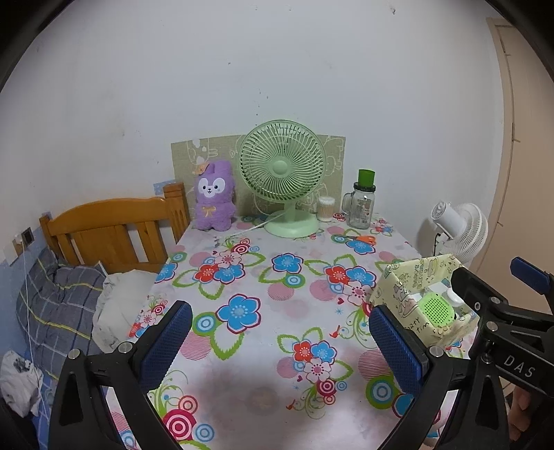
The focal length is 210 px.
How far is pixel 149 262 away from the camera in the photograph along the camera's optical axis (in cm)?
78.4

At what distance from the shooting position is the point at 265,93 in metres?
0.551

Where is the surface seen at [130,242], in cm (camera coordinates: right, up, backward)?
(-63.1, 0.0, -74.2)

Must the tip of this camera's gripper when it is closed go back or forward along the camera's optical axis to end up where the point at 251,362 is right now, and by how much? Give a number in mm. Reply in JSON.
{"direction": "forward", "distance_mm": 153}

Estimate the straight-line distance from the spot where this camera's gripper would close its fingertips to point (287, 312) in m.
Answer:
0.262

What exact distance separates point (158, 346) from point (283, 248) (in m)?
0.492

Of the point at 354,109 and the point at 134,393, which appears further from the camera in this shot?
the point at 354,109

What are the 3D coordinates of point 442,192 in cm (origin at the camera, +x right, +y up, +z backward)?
(76.7, 23.4, -76.5)

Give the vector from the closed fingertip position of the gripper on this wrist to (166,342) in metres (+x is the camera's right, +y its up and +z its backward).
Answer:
(-0.051, -0.011, 0.052)

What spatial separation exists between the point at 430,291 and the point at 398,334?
369mm

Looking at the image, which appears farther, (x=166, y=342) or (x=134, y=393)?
(x=166, y=342)

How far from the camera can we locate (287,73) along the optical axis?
51.8 cm

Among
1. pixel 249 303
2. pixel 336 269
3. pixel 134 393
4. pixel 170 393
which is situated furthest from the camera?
pixel 336 269

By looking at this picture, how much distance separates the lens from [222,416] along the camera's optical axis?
0.204 metres

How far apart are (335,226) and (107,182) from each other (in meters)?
0.878

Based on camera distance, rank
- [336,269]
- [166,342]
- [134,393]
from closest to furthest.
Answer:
[134,393] < [166,342] < [336,269]

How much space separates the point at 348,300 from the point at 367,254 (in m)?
0.188

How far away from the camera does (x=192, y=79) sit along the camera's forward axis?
49.2cm

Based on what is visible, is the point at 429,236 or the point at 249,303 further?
the point at 429,236

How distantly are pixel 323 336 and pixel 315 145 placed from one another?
40.0 cm

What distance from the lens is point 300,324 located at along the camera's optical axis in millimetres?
348

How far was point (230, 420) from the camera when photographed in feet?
0.657

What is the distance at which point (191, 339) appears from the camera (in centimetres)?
31.3

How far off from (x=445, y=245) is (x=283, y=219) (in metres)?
0.702

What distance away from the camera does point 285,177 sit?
483 millimetres

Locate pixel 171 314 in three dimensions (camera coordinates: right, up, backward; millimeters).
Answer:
(-54, -36, -92)

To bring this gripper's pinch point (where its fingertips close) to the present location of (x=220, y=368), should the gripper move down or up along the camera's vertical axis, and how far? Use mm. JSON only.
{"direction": "down", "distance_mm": 155}
